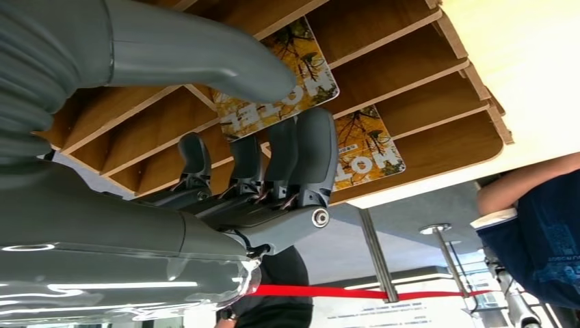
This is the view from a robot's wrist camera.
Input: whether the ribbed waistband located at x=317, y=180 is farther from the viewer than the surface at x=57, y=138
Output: I don't see the ribbed waistband anywhere in the frame.
